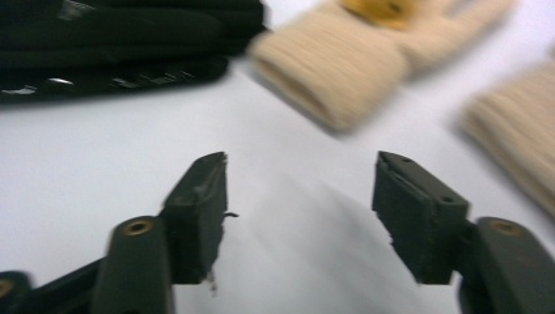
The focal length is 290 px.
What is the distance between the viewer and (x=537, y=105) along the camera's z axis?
0.120m

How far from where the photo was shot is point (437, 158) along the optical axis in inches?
5.25

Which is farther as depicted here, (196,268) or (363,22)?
(363,22)

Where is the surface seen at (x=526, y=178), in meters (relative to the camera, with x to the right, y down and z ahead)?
(0.105, 0.009, 0.118)

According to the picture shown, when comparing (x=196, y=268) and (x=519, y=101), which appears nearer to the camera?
(x=196, y=268)

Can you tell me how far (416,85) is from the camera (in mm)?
156

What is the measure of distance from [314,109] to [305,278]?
3.07 inches

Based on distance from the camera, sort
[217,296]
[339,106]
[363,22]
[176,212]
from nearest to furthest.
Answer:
[176,212] → [217,296] → [339,106] → [363,22]

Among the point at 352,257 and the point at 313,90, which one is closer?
the point at 352,257

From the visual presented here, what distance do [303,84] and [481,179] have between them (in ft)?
0.303

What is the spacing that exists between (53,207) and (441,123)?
7.48 inches

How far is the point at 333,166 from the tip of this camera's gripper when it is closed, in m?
0.027

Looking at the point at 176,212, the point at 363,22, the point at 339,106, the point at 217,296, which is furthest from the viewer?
the point at 363,22

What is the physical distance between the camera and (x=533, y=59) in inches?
6.50

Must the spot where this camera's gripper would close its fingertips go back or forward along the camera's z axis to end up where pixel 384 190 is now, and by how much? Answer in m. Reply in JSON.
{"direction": "back", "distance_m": 0.023}

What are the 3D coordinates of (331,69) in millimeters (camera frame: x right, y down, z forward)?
(26, -41, 136)

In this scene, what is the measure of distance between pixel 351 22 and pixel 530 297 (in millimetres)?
148

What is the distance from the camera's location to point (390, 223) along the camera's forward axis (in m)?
0.085

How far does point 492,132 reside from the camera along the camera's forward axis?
0.407 ft

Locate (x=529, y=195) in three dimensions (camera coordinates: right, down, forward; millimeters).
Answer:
(109, 17, 122)

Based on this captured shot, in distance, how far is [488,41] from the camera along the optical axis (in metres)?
0.174

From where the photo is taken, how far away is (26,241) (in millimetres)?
121

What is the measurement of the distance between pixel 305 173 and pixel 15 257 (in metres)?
0.127

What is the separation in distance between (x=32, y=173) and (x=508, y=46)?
272 mm

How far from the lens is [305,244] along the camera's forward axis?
0.116m

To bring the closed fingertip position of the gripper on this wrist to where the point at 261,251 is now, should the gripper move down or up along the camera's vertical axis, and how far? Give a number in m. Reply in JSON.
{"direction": "down", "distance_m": 0.032}

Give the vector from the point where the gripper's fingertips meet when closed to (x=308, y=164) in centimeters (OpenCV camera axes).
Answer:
(0.6, -0.3, 2.2)
